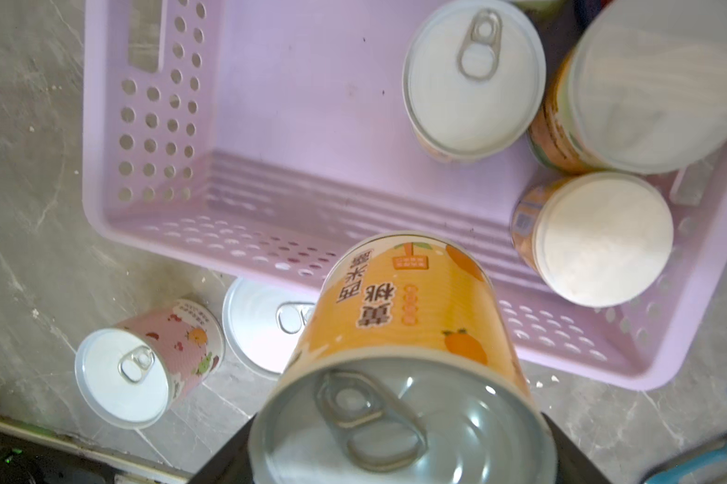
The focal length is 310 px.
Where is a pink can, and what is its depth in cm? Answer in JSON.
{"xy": [142, 361], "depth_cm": 23.0}
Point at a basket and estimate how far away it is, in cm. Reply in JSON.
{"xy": [256, 160], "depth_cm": 25.3}
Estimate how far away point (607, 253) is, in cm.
16.3
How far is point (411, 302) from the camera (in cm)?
7.9
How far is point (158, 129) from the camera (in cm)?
20.9
